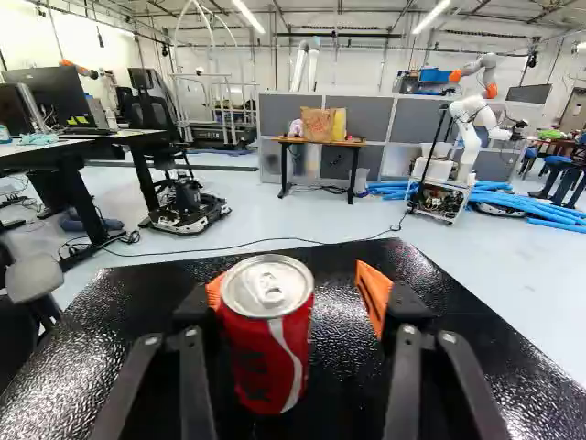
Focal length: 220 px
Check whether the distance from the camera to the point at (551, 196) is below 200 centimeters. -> no
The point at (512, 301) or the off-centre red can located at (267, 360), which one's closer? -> the off-centre red can located at (267, 360)
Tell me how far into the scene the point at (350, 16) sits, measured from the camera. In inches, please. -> about 230.5 inches
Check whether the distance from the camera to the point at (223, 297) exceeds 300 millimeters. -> no
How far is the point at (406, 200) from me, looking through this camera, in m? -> about 2.755 meters
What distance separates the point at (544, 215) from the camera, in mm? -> about 2333 millimeters
